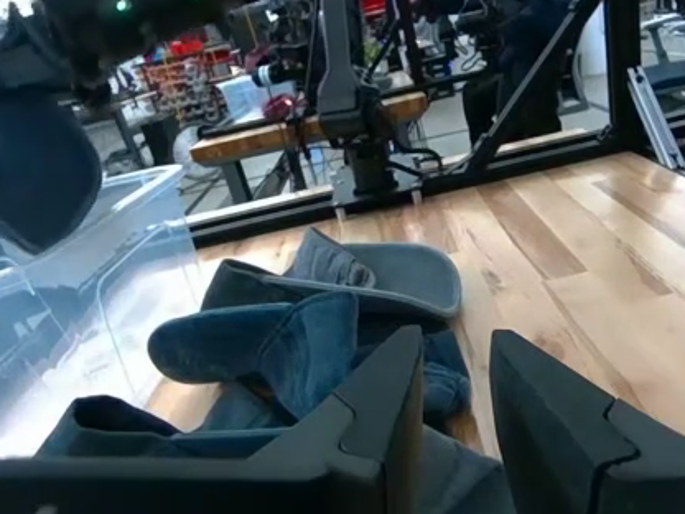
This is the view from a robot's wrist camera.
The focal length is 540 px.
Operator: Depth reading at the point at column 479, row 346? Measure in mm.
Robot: 392
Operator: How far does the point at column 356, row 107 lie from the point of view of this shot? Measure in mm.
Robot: 693
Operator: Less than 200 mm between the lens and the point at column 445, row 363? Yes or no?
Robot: No
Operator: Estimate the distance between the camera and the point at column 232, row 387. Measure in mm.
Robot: 388
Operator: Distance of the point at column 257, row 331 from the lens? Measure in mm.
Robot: 341
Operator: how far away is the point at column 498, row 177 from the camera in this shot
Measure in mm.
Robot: 735
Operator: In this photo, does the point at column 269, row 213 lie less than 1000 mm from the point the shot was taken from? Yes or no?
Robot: Yes
